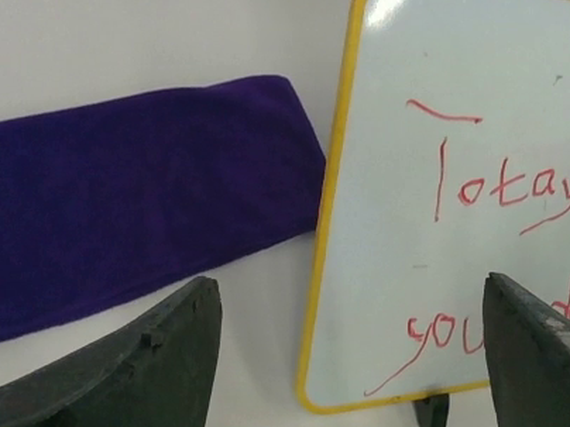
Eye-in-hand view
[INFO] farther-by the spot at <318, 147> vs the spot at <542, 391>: 0.422 metres
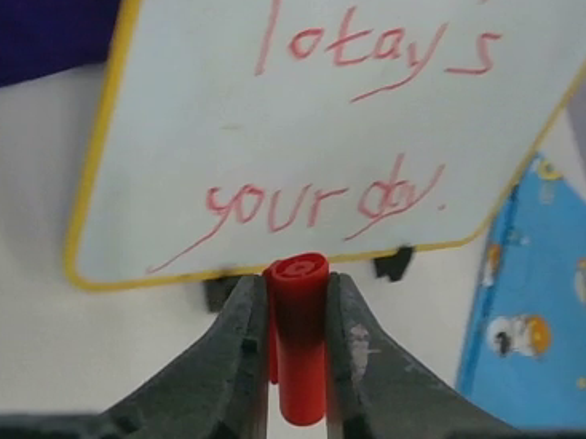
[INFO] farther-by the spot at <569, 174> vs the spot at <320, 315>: 0.597 metres
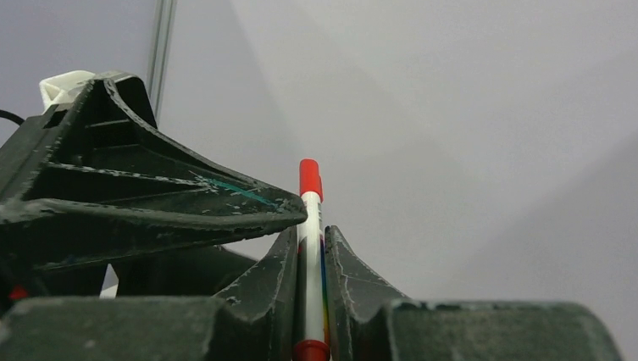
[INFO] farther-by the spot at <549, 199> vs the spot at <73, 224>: 0.578 metres
